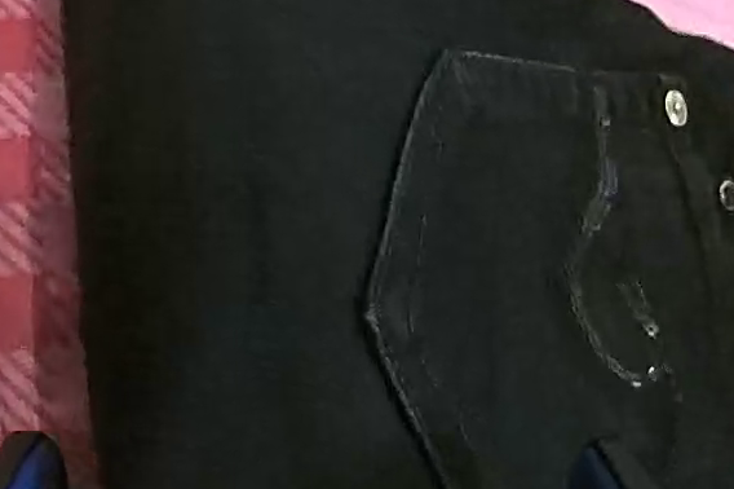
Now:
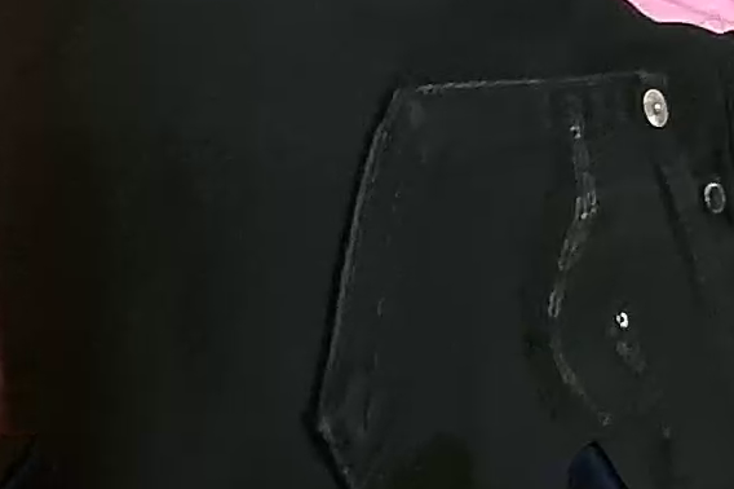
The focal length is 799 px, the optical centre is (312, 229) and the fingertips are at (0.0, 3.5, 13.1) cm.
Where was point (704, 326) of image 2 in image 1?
[714, 316]
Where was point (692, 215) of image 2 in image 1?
[705, 210]
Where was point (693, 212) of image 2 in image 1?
[707, 208]
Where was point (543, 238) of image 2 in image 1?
[568, 209]
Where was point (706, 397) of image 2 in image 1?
[712, 384]
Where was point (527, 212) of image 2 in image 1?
[557, 186]
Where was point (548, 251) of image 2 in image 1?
[572, 221]
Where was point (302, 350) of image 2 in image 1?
[354, 241]
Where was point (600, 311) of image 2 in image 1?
[619, 282]
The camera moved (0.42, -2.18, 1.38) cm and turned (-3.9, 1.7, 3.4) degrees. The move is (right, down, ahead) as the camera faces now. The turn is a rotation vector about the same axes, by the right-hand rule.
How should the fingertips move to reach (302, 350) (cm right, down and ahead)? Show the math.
In image 1: (354, 241)
Lens distortion: small
Corrected for the turn = (354, 241) rotated by (3.9, -1.7, -3.4) degrees = (329, 185)
Shift in y = 185 − 350 = -165 px
Pixels from centre = 185 − 229 = -44 px
Depth = (focal length × move down − pixels from centre × move ahead) / shift = (799 × (-2.18) − (-44) × 1.38) / (-165) = (-1741.82 − (-60.72)) / (-165) = -1681.1 / (-165) = 10.2 cm
Right of the camera = (x − centre x) × depth / focal length = (302 − 312) × 10.2 / 799 = -0.1 cm
Down from the camera = (y − centre y) × depth / focal length = (350 − 229) × 10.2 / 799 = 1.5 cm
Offset = (right, down, depth) − fingertips = (-0.1, 1.5, 10.2) − (0.0, 3.5, 13.1) = (-0.1, -2.0, -2.9) cm
Between the fingers? no
